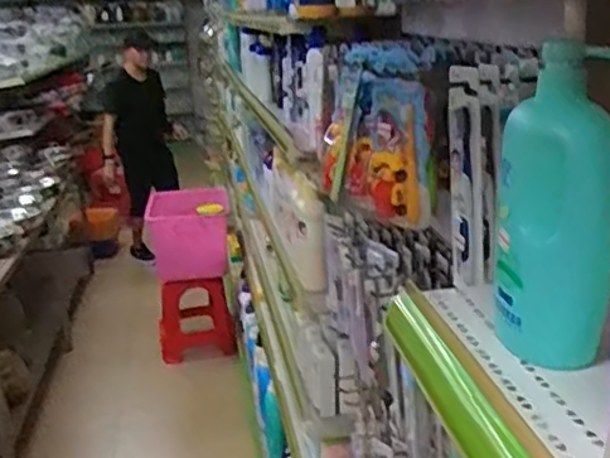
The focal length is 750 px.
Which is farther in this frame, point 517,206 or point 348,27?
point 348,27

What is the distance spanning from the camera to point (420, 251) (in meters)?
1.111

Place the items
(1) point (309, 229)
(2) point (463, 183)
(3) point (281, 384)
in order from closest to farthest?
(2) point (463, 183) < (1) point (309, 229) < (3) point (281, 384)

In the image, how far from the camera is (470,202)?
749 mm

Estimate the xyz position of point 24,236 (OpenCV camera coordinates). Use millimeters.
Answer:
(-1013, 27, 2763)

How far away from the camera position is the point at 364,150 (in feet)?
3.274

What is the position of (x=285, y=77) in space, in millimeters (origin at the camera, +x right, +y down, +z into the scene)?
(-46, -364, 1798)

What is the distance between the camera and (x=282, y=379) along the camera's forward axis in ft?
6.806

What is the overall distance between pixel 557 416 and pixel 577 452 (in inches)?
1.52

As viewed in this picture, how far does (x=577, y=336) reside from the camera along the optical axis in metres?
0.531

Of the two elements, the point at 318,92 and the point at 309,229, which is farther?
the point at 309,229

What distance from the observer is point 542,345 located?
54.1 centimetres

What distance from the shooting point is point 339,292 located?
4.354 ft

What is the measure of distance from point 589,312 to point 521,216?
0.084 m

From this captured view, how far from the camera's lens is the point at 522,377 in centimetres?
53.4

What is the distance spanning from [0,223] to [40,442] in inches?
31.36

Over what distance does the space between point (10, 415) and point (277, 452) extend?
2.936 ft

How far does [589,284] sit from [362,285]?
58.3cm

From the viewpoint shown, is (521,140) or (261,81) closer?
(521,140)

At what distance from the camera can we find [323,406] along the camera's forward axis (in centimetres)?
149.7

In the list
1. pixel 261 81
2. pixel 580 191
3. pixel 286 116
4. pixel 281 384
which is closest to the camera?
pixel 580 191

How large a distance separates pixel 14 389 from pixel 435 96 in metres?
2.088

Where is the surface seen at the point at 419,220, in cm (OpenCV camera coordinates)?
(14.5, -1.1, 93.6)
